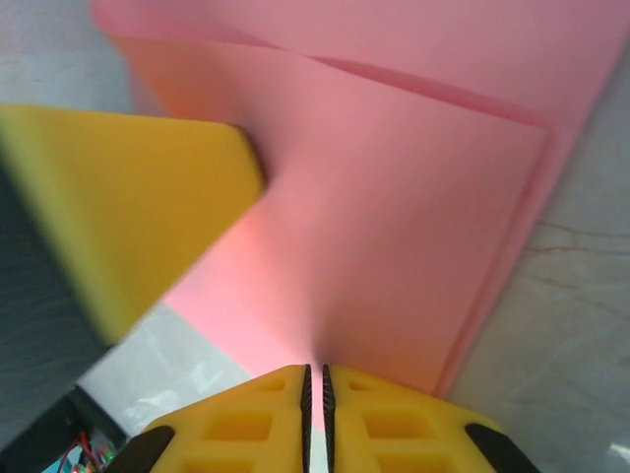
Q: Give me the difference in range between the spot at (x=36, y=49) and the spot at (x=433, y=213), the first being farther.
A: Approximately 2.5 inches
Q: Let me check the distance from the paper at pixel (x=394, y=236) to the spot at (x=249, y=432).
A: Approximately 1.7 inches
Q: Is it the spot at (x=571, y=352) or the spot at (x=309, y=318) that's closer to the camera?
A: The spot at (x=571, y=352)
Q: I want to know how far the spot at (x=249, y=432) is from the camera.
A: Approximately 2.8 inches
